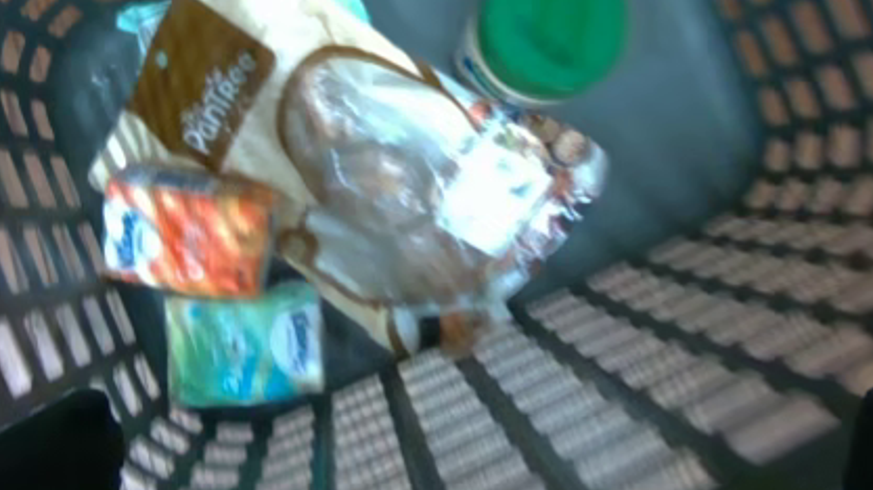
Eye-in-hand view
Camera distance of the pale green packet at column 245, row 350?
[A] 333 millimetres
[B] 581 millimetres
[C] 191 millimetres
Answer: A
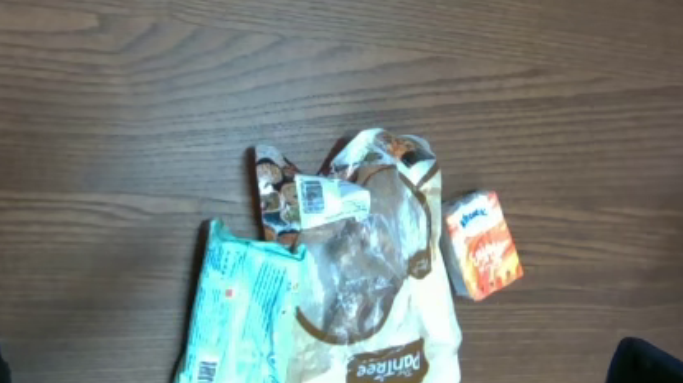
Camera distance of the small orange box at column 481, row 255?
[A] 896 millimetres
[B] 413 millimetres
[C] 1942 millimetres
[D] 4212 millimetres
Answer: B
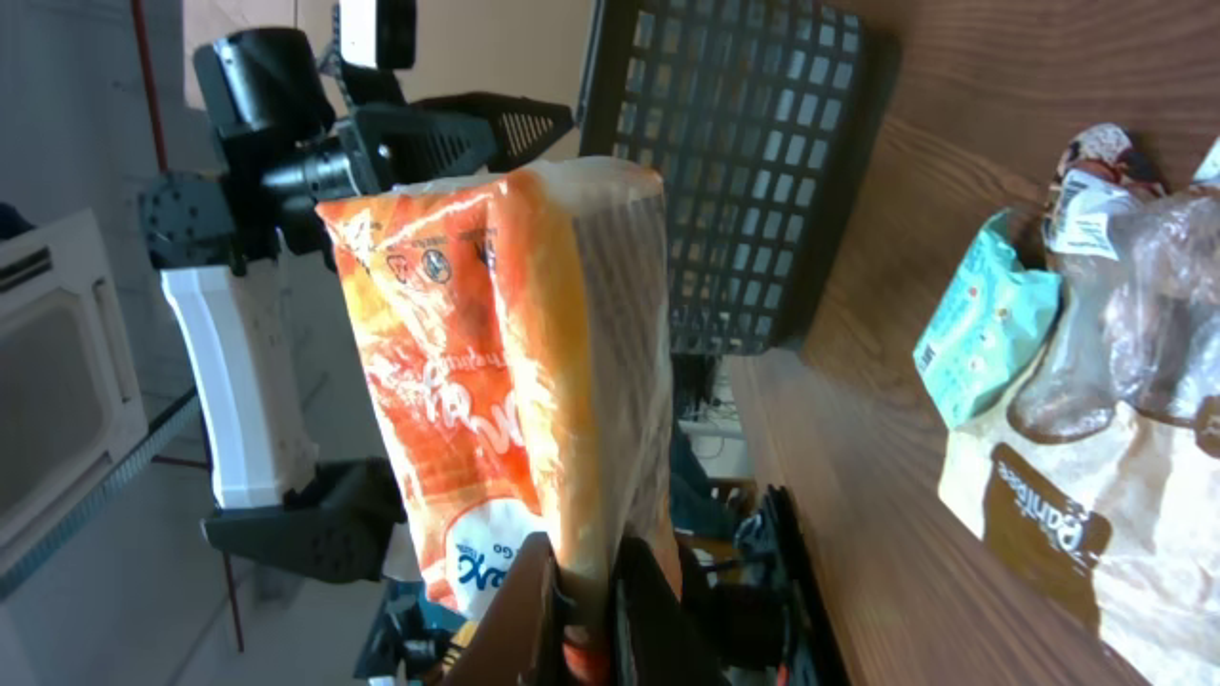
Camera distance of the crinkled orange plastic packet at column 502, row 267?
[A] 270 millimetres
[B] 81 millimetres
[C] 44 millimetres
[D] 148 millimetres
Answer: B
